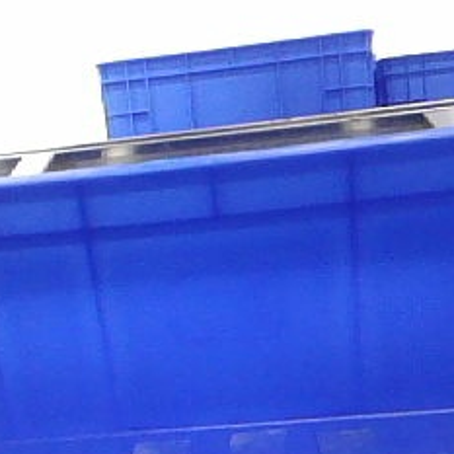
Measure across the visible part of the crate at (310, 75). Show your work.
Actual span ≈ 39.5 cm
Opposite edges: (103, 102), (372, 68)
Span in the image = √((372 − 103)² + (102 − 68)²) = 271 px
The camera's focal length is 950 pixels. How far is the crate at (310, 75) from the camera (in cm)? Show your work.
Depth = focal length × actual span / span in the image = 950 × 39.5 / 271 = 138.5 cm
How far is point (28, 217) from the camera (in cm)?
49.7
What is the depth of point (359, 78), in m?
1.39
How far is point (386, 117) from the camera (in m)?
1.07
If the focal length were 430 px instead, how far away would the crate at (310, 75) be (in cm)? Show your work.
Depth = focal length × actual span / span in the image = 430 × 39.5 / 271 = 62.7 cm
